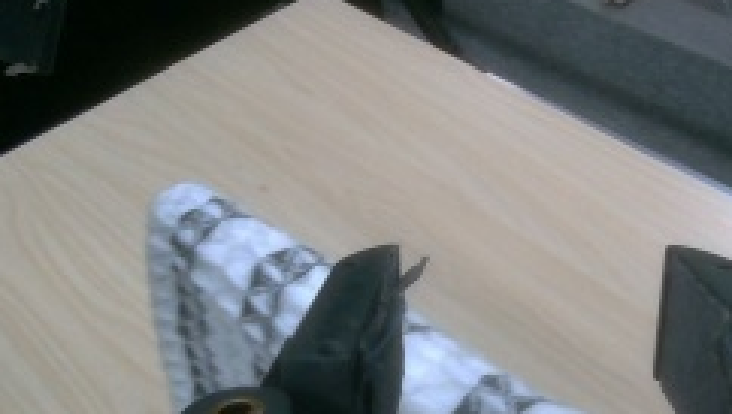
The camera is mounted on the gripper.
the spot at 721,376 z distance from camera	76 mm
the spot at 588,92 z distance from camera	1500 mm
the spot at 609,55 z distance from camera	1578 mm
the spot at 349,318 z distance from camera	66 mm
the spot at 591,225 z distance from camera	421 mm
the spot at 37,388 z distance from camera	403 mm
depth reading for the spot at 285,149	517 mm
